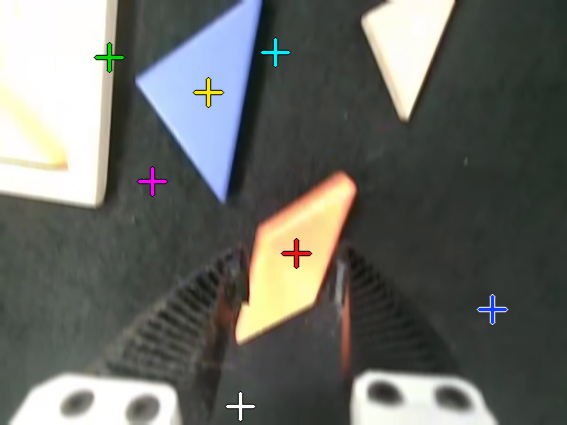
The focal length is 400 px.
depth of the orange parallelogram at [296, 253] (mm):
137
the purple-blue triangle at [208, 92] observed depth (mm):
130
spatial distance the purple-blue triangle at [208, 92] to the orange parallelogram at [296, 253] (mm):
61
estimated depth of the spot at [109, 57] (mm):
130
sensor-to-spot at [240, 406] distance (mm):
170
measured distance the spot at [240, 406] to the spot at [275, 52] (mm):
141
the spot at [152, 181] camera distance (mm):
144
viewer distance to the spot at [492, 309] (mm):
163
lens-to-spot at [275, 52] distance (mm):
135
